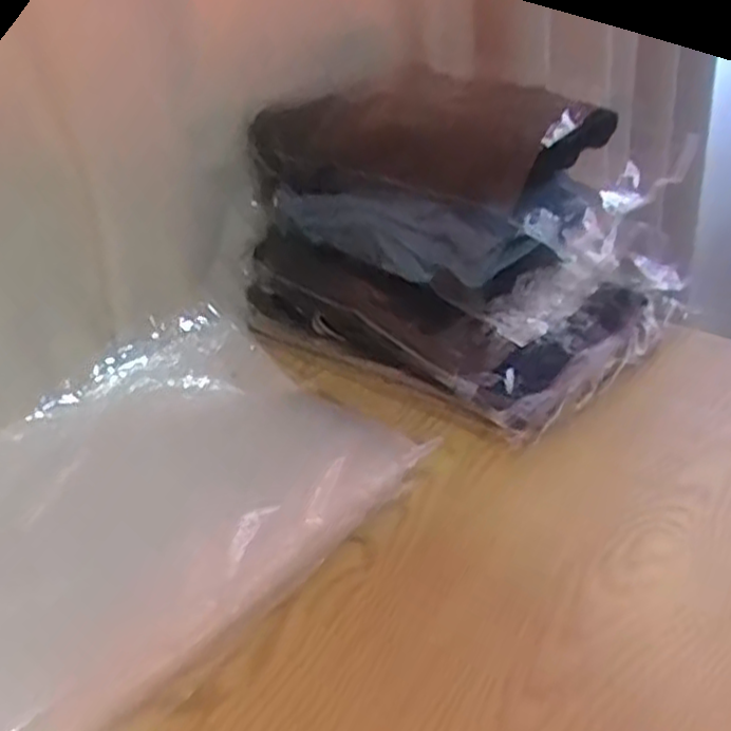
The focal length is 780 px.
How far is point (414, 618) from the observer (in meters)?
0.499

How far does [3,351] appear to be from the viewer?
666 mm

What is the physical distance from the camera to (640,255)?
0.742 metres

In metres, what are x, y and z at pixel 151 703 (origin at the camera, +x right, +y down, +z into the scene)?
(-0.125, 0.198, 0.458)

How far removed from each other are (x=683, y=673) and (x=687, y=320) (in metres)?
0.383

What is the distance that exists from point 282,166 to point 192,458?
313 millimetres

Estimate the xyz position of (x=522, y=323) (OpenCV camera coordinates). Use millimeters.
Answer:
(132, -35, 657)

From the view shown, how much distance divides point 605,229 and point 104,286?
0.446m

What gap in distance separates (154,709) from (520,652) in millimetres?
218

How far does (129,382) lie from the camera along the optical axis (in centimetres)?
68.7

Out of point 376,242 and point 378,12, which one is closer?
point 376,242

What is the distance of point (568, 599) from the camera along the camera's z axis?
0.494m

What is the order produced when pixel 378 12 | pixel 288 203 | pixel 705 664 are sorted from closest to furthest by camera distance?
pixel 705 664 → pixel 288 203 → pixel 378 12

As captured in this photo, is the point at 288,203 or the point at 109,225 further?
the point at 288,203

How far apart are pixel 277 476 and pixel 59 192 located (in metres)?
0.311

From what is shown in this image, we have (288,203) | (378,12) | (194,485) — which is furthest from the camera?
(378,12)

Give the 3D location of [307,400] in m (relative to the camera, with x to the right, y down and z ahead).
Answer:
(-0.049, 0.030, 0.662)

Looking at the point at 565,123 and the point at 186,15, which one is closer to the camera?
the point at 565,123

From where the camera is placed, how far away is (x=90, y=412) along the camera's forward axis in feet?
2.205

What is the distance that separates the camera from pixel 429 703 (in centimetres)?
45.0

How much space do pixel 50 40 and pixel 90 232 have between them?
0.155 meters

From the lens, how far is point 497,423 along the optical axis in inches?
24.84

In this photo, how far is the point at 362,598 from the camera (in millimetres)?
525
